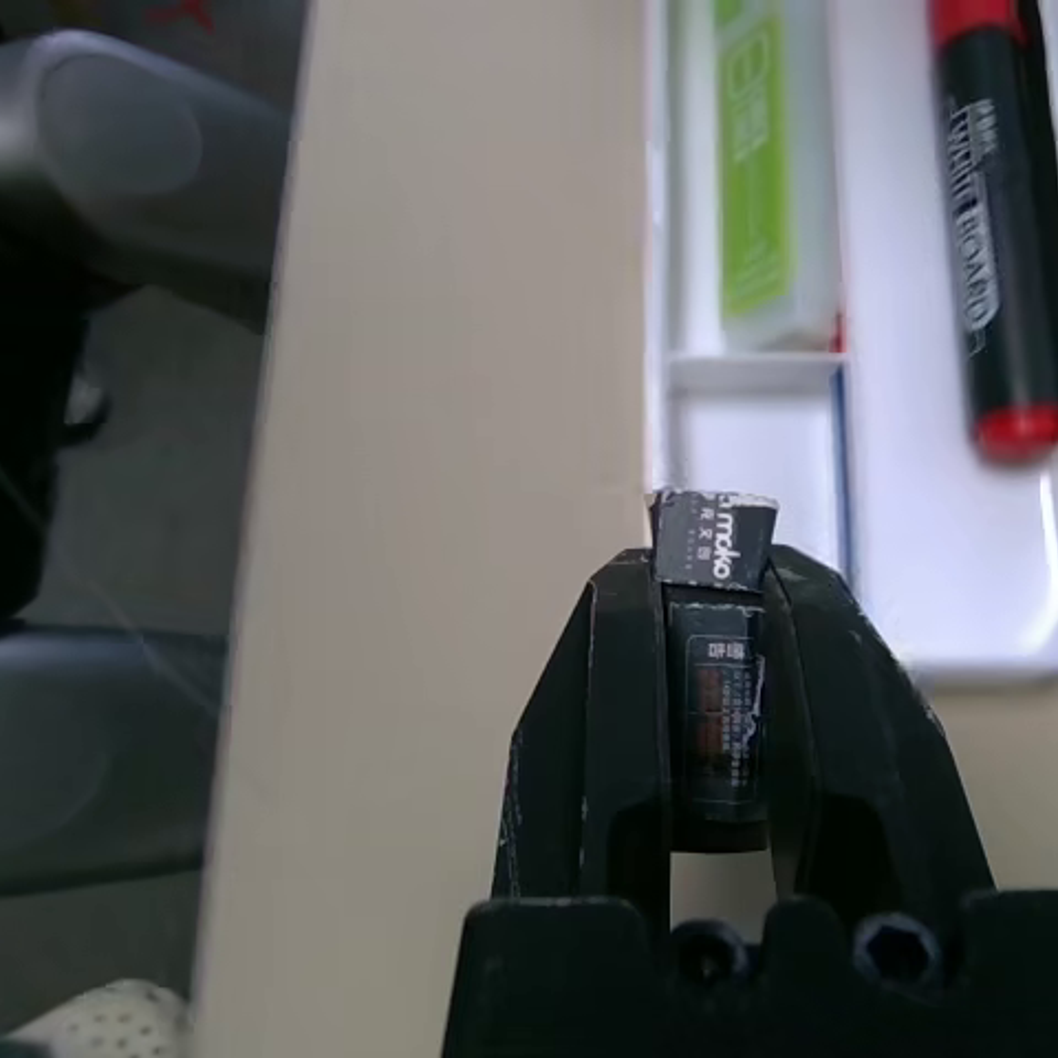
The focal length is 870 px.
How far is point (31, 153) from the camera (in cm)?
31.5
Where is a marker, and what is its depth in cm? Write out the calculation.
Position in the image: (1008, 336)
Endpoints: (953, 234), (1036, 224)
Apparent size = sqrt((1036 - 953)^2 + (234 - 224)^2) = 84 px
True size: about 1.6 cm
Depth = focal length * true size / apparent size = 870 * 1.6 / 84 = 16.6 cm
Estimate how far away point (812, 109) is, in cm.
17.9
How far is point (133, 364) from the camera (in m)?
1.022
